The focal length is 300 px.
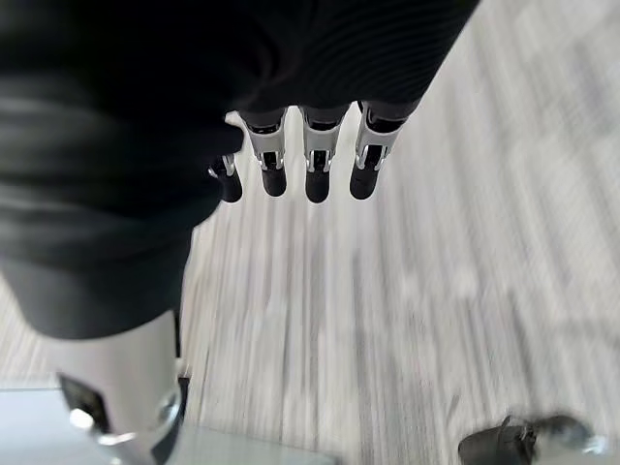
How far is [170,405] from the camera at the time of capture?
7.8 cm

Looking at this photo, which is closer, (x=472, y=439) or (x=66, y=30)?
(x=66, y=30)

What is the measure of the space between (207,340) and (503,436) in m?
0.70

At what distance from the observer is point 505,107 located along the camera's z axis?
1.954ft

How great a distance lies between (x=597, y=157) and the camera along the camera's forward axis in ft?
1.62

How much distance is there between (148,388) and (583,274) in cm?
61.6

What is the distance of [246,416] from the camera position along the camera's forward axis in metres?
0.74

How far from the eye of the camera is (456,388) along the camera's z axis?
0.52 metres

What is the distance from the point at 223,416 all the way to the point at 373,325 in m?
0.46

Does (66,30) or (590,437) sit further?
(590,437)

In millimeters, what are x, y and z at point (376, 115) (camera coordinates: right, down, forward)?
(27, -44, 104)

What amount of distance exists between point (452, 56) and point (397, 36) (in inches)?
31.80

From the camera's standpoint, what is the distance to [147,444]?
7.5 cm

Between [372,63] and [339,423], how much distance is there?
675 mm

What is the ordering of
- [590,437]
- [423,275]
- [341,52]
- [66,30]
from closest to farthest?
[66,30] < [341,52] < [590,437] < [423,275]

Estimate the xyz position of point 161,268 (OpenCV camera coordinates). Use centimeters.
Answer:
(-2.7, 0.4, 6.3)

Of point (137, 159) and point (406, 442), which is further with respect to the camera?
point (406, 442)

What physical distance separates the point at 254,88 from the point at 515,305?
591 millimetres

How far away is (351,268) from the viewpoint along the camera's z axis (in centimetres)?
69.6

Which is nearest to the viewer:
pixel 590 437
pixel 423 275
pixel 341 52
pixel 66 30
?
pixel 66 30

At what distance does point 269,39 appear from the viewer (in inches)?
2.19

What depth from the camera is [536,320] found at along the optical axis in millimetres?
485

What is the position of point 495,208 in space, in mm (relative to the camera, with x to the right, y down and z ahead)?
(364, -70, 559)
